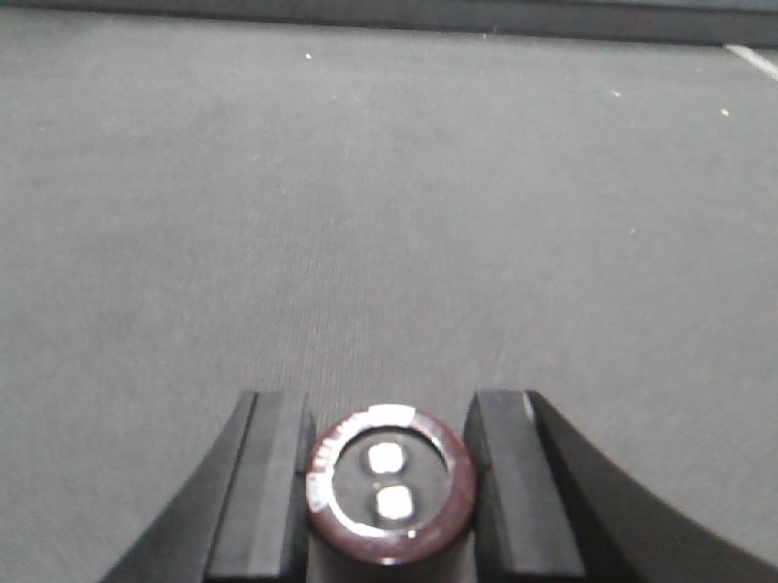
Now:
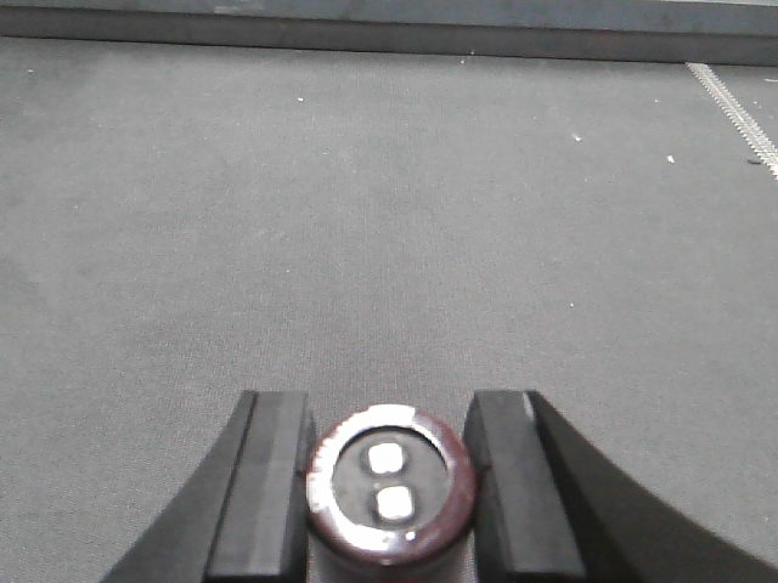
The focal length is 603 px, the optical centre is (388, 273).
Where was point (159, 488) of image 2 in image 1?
[92, 399]
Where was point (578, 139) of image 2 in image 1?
[617, 94]
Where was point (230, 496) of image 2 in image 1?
on the gripper
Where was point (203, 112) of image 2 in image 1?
[200, 62]
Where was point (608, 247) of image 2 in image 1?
[668, 181]
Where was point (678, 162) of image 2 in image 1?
[734, 115]
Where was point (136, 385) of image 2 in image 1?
[81, 290]
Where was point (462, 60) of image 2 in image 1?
[484, 35]
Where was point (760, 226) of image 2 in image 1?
out of view
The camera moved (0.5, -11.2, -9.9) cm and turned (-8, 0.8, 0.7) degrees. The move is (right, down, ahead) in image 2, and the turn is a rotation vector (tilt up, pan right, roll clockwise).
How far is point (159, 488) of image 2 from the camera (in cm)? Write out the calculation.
In image 1: (92, 399)
Lens distortion: small
Without the rotation = (92, 399) rotated by (8, -0.8, -0.7) degrees = (88, 317)
Parallax in y = 317 - 488 = -171 px
Pixels from centre = 317 - 273 = 44 px
Depth = (focal length * move down - pixels from centre * move ahead) / parallax = (603 * (-11.2) - 44 * (-9.9)) / (-171) = (-6753.6 - (-435.6)) / (-171) = -6318 / (-171) = 36.9 cm
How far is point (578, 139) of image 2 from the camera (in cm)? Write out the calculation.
In image 1: (617, 94)
Lens distortion: small
Without the rotation = (617, 94) rotated by (8, -0.8, -0.7) degrees = (617, -4)
Parallax in y = -4 - 139 = -143 px
Pixels from centre = -4 - 273 = -277 px
Depth = (focal length * move down - pixels from centre * move ahead) / parallax = (603 * (-11.2) - (-277) * (-9.9)) / (-143) = (-6753.6 - 2742.3) / (-143) = -9495.9 / (-143) = 66.4 cm
